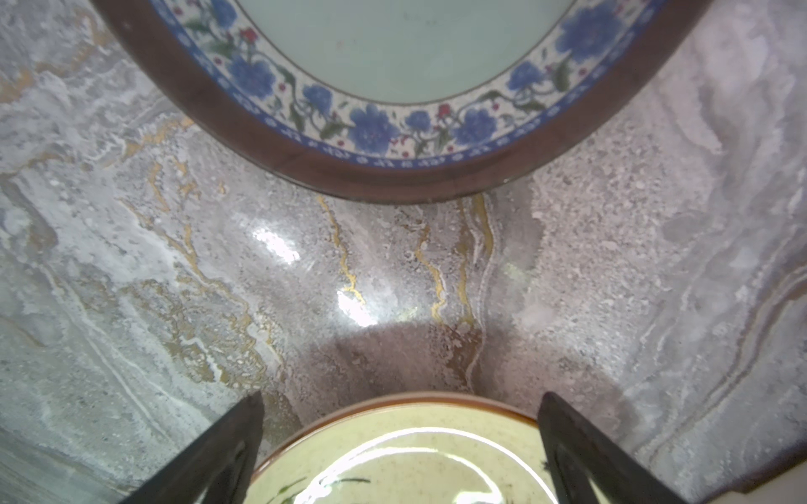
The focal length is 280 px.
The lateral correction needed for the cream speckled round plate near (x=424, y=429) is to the right.
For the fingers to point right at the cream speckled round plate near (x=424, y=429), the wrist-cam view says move down.
